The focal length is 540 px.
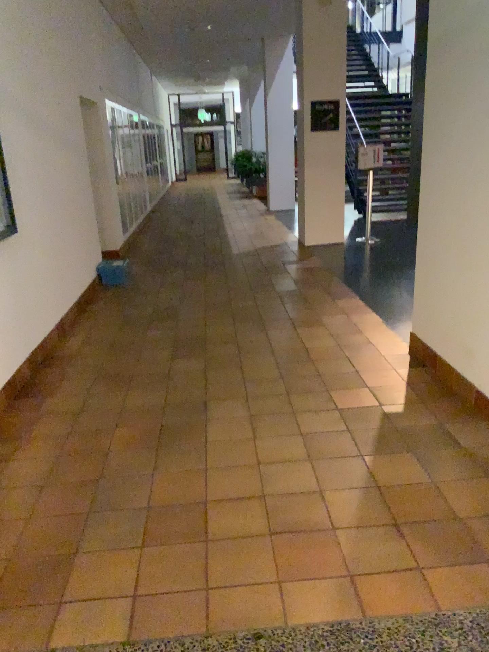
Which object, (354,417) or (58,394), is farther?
(58,394)

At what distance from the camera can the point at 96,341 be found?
174 inches

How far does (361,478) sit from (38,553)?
4.55 ft

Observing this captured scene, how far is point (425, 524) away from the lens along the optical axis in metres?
2.12

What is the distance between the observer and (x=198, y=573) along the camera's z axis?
1948mm

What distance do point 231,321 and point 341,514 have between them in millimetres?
2758

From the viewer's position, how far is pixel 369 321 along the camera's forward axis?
456cm

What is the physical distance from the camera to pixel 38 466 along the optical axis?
8.88ft

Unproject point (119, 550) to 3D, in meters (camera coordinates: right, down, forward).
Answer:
(-0.48, 0.89, 2.09)

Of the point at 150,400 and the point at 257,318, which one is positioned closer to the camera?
the point at 150,400

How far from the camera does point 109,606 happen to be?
1821 mm

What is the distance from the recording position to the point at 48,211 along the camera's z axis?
4477 mm

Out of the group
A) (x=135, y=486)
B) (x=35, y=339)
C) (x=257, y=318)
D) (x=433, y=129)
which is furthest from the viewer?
(x=257, y=318)

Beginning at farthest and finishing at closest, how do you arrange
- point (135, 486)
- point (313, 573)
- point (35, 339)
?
point (35, 339)
point (135, 486)
point (313, 573)

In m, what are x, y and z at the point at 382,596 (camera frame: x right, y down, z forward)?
(0.46, 0.93, 1.81)

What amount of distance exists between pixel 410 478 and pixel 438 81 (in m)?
2.27

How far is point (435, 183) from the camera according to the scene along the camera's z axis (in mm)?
3312

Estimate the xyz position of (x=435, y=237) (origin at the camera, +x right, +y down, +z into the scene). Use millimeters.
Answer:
(1193, -509, 3357)

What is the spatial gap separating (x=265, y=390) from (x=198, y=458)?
86 cm

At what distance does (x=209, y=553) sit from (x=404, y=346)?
2.39 m

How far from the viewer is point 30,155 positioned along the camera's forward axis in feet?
13.6

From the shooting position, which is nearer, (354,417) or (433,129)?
(354,417)

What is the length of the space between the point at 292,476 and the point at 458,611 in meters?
0.91
